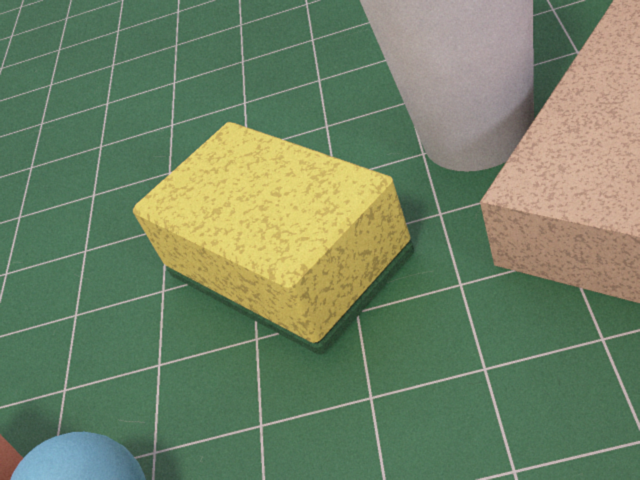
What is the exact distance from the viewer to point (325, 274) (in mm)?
300

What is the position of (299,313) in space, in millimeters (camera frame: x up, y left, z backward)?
(-25, 7, -299)

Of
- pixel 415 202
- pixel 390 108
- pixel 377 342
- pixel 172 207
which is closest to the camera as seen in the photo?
pixel 377 342

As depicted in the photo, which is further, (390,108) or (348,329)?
(390,108)

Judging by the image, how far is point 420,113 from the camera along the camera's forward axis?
346mm

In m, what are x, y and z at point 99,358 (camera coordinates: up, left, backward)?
(-0.046, 0.086, -0.346)

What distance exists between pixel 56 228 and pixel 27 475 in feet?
0.57

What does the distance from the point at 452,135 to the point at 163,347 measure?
138 millimetres

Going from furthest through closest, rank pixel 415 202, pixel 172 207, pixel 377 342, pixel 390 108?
1. pixel 390 108
2. pixel 415 202
3. pixel 172 207
4. pixel 377 342

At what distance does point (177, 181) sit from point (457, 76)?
113 mm

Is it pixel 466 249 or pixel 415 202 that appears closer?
pixel 466 249

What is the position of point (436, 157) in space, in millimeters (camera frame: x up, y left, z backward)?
(34, -48, -364)

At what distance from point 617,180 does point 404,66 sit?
3.48 inches

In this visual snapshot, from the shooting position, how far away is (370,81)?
1.392 feet

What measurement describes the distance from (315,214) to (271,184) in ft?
0.09

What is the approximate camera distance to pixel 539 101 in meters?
0.38

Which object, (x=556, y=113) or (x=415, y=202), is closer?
(x=556, y=113)

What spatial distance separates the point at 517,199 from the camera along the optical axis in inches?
11.57

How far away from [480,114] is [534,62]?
0.257ft

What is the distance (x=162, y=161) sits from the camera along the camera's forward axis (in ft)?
1.40

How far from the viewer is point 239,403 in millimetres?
311

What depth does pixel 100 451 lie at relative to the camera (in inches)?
10.48

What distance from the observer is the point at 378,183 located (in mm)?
310
